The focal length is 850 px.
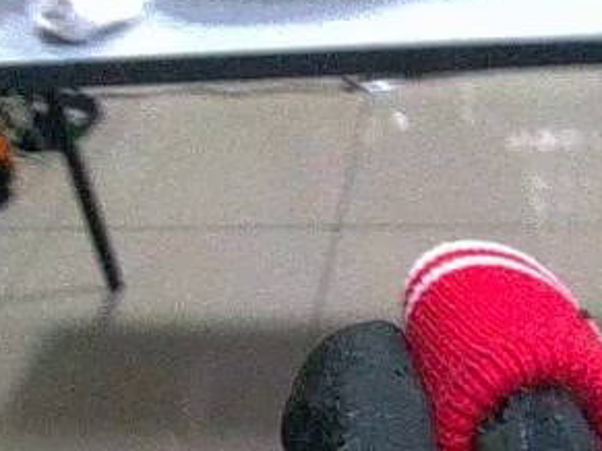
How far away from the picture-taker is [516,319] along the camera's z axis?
7.5 centimetres

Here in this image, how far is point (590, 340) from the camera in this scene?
76 mm

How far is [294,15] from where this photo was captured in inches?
16.37

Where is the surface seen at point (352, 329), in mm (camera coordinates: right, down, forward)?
(5, 11, 84)

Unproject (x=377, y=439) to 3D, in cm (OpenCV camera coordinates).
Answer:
(0.6, 1.7, 6.5)

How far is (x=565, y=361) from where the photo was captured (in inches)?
2.81

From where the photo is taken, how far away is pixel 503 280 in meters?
0.08

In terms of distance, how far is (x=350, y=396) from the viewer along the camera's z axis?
0.07 metres

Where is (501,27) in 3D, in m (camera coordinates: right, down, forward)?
(0.089, -0.087, 0.377)

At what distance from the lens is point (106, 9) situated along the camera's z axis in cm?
42.5

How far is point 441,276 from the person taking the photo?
0.285ft

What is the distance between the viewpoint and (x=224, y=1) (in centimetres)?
44.0
